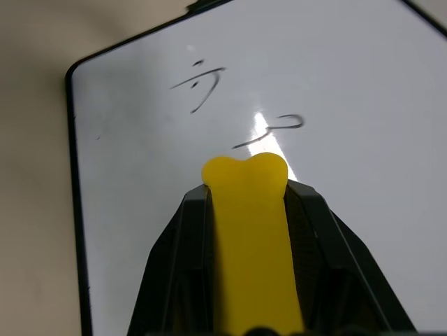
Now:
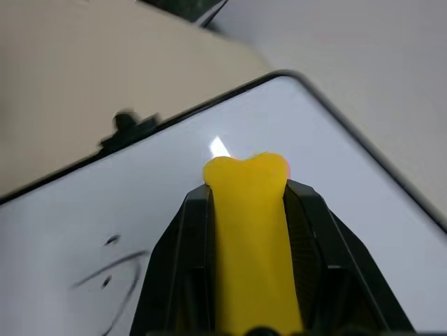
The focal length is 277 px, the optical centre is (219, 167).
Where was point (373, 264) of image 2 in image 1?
on the gripper
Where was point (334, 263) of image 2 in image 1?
on the gripper
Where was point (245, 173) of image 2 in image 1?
moved
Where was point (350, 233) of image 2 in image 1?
on the gripper
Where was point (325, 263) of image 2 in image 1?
on the gripper
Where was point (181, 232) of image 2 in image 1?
on the gripper
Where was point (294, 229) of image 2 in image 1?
on the gripper
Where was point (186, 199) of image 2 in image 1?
on the gripper
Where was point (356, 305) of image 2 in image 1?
on the gripper
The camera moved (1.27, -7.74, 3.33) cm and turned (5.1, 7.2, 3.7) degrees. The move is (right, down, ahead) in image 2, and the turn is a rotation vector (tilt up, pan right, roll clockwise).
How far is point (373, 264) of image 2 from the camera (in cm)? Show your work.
Match in image 1: it moves with the camera, so can't triangulate
Estimated depth ≈ 6.4 cm
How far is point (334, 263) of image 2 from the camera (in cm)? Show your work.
Match in image 1: it moves with the camera, so can't triangulate
Estimated depth ≈ 6.2 cm
